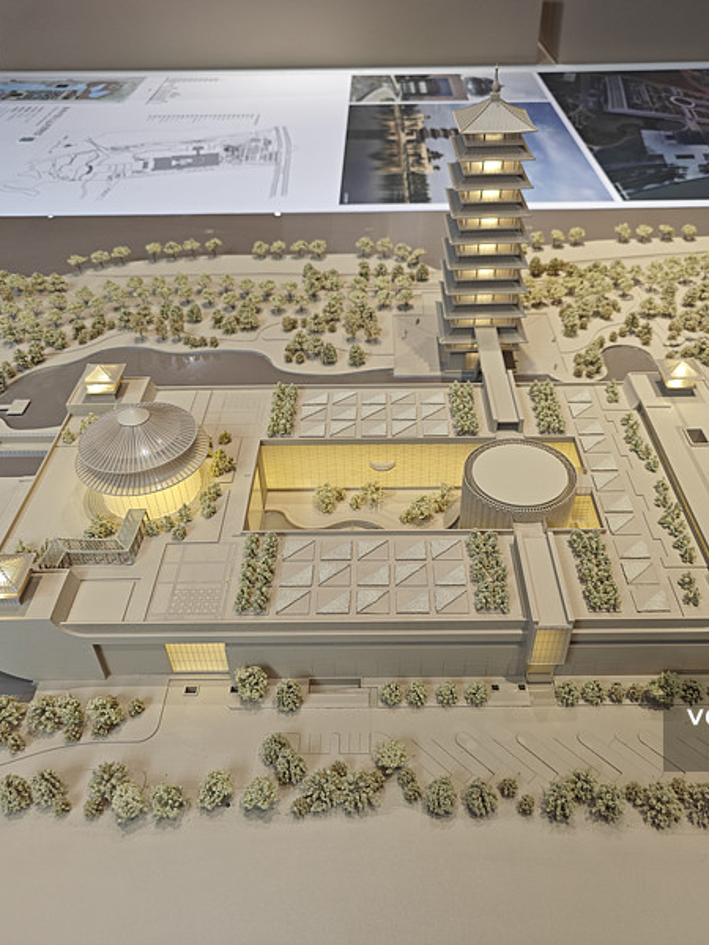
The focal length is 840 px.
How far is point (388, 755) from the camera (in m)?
0.831
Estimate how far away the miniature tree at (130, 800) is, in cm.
80.9
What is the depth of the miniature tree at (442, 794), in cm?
81.2
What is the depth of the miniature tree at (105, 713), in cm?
88.8
